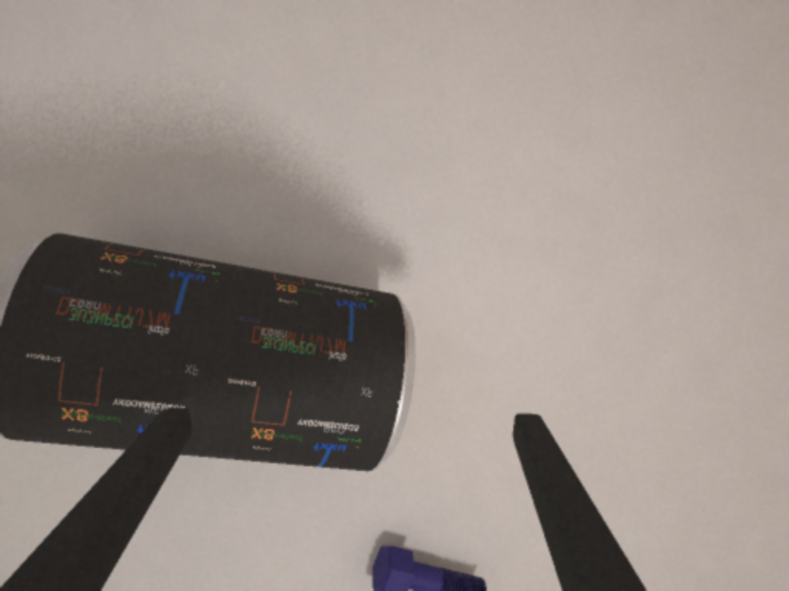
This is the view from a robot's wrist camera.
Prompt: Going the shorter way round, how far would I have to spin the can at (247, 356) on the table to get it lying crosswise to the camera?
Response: 11°

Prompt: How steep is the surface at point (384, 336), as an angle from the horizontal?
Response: 37°

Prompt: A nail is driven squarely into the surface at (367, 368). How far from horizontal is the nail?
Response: 73°

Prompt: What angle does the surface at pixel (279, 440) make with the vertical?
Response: 58°

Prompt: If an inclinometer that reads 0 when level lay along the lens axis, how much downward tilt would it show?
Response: 75°

